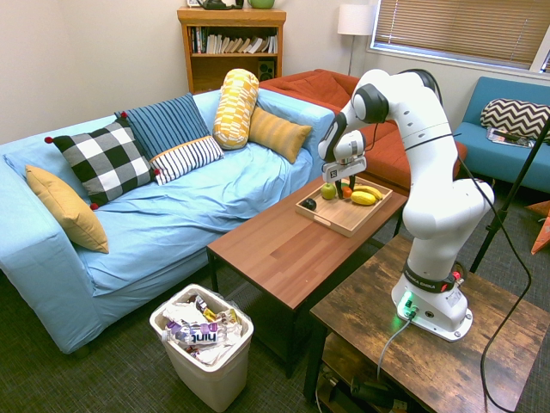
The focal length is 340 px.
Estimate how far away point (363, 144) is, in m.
1.26
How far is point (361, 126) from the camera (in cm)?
108.9
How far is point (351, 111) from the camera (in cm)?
107.2
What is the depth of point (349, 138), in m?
1.25
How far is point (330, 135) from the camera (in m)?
1.19
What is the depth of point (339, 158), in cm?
125.8
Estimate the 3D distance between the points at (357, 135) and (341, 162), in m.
0.16
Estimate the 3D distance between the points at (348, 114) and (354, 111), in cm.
2.7
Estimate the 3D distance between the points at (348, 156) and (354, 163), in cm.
17.5
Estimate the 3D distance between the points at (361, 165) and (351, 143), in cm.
22.4
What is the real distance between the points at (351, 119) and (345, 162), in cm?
31.8
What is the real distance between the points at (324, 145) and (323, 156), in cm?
4.0
